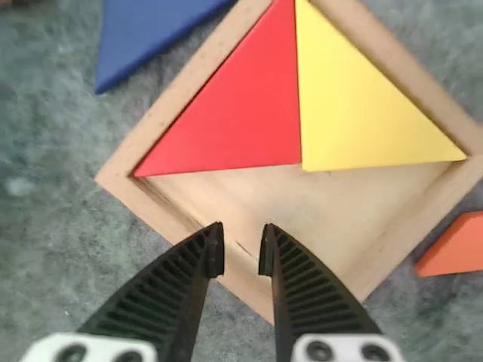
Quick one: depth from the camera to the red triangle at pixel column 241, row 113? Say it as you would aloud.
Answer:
thirteen centimetres
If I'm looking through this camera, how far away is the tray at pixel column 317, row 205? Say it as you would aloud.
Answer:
fifteen centimetres
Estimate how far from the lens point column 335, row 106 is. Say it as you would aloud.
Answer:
fourteen centimetres
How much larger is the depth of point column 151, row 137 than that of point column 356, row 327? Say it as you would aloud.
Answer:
five centimetres
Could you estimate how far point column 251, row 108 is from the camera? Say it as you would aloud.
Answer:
thirteen centimetres
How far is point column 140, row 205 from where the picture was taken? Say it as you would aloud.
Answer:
fourteen centimetres
